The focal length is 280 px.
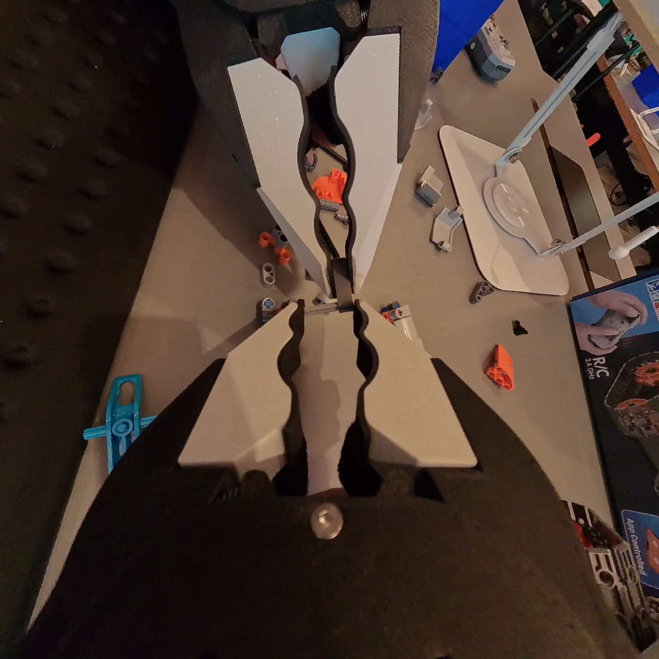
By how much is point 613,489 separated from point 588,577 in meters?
0.33

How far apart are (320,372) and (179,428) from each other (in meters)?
0.12

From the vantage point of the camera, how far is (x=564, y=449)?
259 millimetres

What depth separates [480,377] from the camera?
24.4 cm

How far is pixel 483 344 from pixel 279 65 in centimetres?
25.1

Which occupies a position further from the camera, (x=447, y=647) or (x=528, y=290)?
(x=528, y=290)

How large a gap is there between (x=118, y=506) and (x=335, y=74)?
14.6 cm

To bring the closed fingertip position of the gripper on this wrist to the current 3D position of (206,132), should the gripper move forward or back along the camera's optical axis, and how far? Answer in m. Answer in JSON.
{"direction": "forward", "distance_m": 0.051}

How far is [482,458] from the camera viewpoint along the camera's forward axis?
0.210ft

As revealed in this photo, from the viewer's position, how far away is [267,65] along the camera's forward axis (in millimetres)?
103

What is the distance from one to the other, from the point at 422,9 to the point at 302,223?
0.272ft

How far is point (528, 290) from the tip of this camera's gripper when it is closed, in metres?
0.28

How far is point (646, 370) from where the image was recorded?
0.26m

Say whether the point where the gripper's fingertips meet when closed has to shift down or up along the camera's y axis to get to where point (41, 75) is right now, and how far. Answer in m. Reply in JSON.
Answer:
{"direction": "up", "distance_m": 0.120}

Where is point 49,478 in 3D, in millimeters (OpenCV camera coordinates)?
(-110, 59, 109)

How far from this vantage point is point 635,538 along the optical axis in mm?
240

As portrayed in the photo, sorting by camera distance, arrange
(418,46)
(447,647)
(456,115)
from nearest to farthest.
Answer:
(447,647), (418,46), (456,115)

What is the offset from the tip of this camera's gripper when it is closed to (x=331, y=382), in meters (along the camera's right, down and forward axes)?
(0.001, 0.051, 0.033)

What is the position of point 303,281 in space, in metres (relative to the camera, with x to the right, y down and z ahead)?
(-0.019, -0.035, 0.200)

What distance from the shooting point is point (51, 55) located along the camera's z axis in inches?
5.98

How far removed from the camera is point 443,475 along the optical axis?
6.1 centimetres

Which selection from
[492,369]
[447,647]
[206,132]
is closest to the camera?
[447,647]

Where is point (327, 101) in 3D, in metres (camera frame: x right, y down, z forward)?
(-0.001, -0.101, 0.123)

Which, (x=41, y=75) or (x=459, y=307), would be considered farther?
(x=459, y=307)

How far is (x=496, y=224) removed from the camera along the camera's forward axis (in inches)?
12.87

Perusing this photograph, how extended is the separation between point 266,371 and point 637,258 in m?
2.93

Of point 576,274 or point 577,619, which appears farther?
point 576,274
